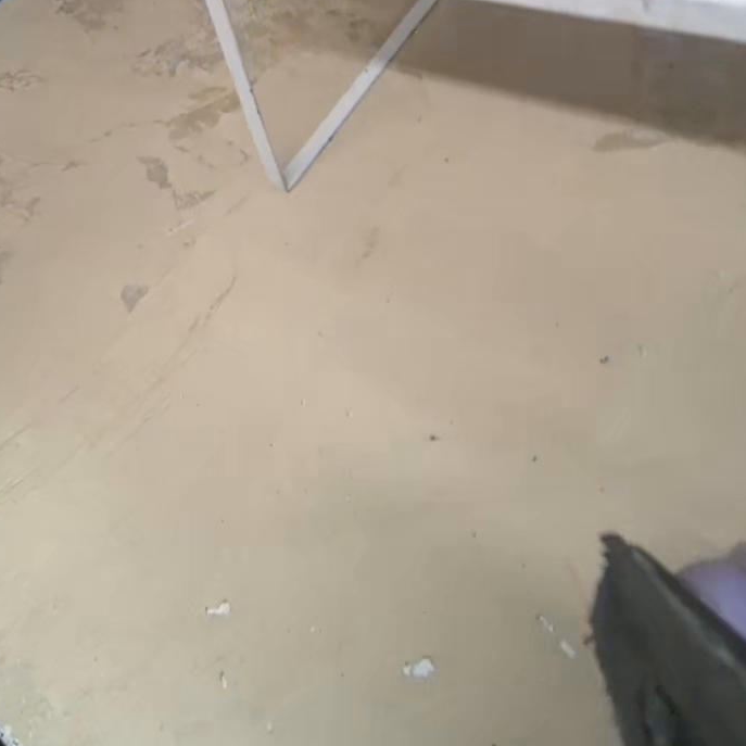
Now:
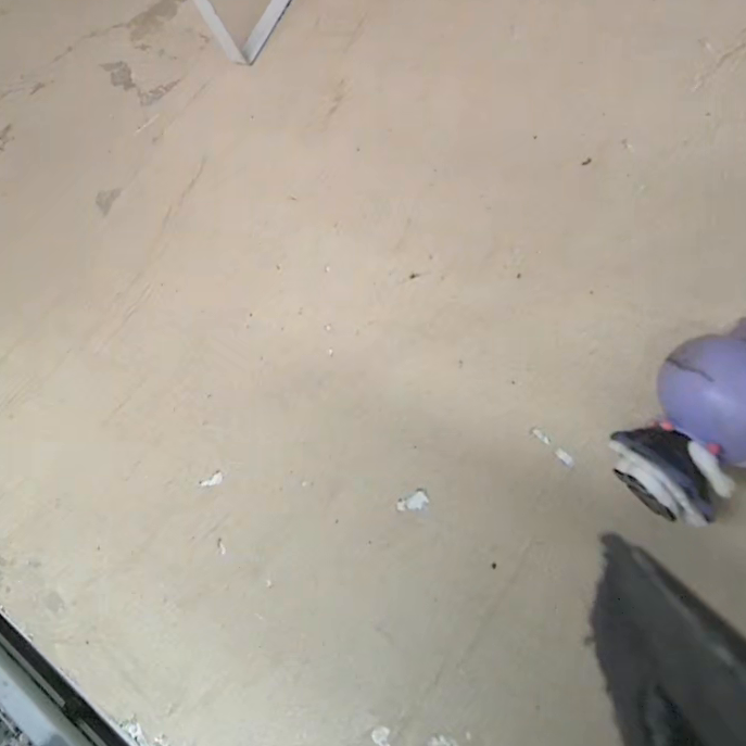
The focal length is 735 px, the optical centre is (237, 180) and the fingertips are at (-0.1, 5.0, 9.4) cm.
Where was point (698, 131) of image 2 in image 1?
[707, 353]
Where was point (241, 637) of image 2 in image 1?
out of view
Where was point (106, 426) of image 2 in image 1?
[113, 531]
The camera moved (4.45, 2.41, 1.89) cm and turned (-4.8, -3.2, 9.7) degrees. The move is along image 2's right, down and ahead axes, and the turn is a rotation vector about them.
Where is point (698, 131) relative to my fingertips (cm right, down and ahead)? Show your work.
Match in image 1: (707, 353)
Lens distortion: small
With the camera's turn undone = (707, 353) rotated by (4.8, 3.2, -9.7) degrees = (779, 208)
Shift in x = 779 - 698 = 81 px
Pixels from centre = 779 - 237 = 542 px
Depth = (focal length · move right - pixels from centre · move ahead) / shift = (735 · 4.45 - 542 · 1.89) / 81 = (3270.75 - 1024.38) / 81 = 2246.37 / 81 = 27.7 cm
Right of the camera ≈ 17.4 cm
Down from the camera ≈ -1.7 cm
From the fingertips = (right, down, depth) - fingertips = (17.4, -1.7, 27.7) - (-0.1, 5.0, 9.4) = (17.5, -6.7, 18.3) cm
If I closed now, would that point be between the fingertips? no
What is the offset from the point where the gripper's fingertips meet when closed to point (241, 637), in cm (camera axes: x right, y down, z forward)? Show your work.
Match in image 1: out of view, so can't triangulate
Depth by eye ≈ 25.5 cm
Right of the camera ≈ 0.1 cm
Down from the camera ≈ 14.9 cm
From the fingertips = (right, down, depth) - fingertips = (0.1, 14.9, 25.5) - (-0.1, 5.0, 9.4) = (0.2, 9.9, 16.1) cm
If I closed now, would that point be between the fingertips? no
